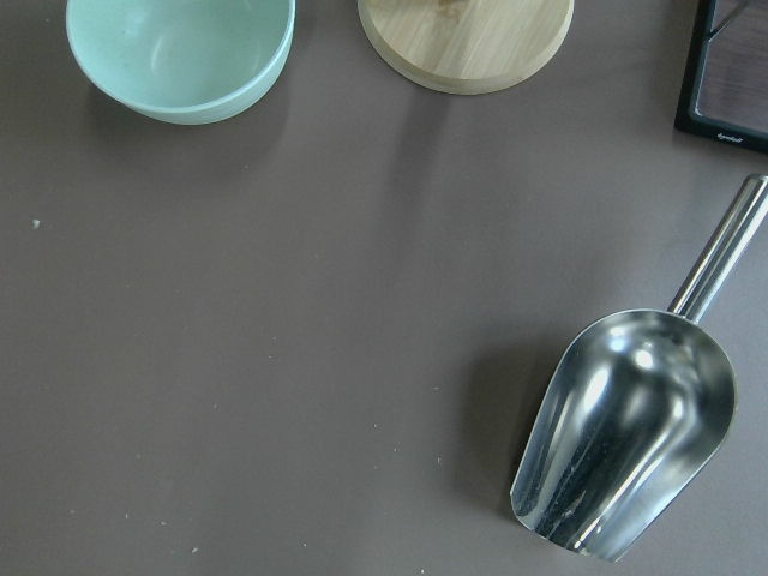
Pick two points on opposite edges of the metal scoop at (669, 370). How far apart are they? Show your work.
Physical span ~ 8.6 cm
Endpoints: (608, 316), (729, 425)
Span in the image = sqrt((729 - 608)**2 + (425 - 316)**2) = 163 px
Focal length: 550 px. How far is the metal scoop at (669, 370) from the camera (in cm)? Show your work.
Depth = focal length * physical span / span in the image = 550 * 8.6 / 163 = 29.0 cm
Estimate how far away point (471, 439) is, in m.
0.335
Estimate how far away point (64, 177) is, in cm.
36.6
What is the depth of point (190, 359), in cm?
34.4
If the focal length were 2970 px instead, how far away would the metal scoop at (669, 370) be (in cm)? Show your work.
Depth = focal length * physical span / span in the image = 2970 * 8.6 / 163 = 156.7 cm
